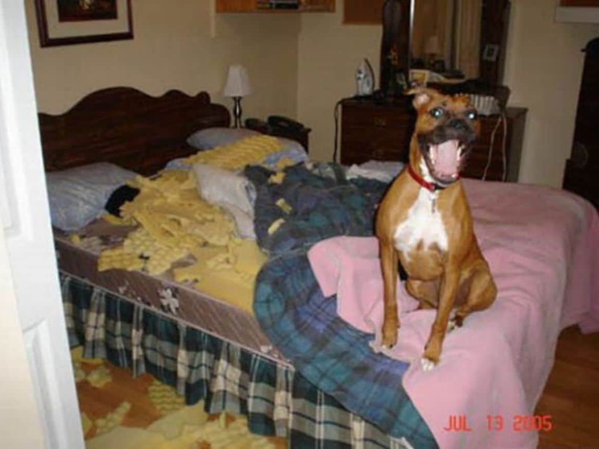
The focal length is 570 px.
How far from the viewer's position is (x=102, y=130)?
3.00 meters

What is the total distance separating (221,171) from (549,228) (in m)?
1.35

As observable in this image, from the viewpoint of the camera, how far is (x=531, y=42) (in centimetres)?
374

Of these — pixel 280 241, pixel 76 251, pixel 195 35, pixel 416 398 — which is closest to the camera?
pixel 416 398

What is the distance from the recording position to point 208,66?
3634 millimetres

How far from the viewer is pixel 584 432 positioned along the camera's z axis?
205 centimetres

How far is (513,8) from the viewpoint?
12.2ft

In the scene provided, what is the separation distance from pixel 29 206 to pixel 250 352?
1162mm

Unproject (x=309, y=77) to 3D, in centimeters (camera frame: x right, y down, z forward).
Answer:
(8, -116, 448)

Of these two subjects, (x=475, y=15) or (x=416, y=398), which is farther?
(x=475, y=15)

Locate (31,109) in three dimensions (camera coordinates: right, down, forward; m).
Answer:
(-0.42, -0.18, 0.90)

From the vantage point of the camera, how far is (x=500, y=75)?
385 centimetres

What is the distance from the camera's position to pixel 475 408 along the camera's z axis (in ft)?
4.82

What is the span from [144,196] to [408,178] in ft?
4.60

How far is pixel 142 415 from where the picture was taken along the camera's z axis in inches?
84.2

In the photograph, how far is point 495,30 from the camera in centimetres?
371

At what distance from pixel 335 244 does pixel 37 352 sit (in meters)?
1.01

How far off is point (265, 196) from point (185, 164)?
2.86 ft

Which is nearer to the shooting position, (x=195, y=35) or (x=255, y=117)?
(x=195, y=35)

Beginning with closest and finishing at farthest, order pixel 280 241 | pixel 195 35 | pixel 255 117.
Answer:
1. pixel 280 241
2. pixel 195 35
3. pixel 255 117

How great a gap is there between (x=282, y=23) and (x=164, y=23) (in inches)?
46.1

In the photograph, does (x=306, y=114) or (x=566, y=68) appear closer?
(x=566, y=68)

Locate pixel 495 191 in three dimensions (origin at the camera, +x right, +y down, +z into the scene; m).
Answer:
(0.91, -0.15, 2.64)
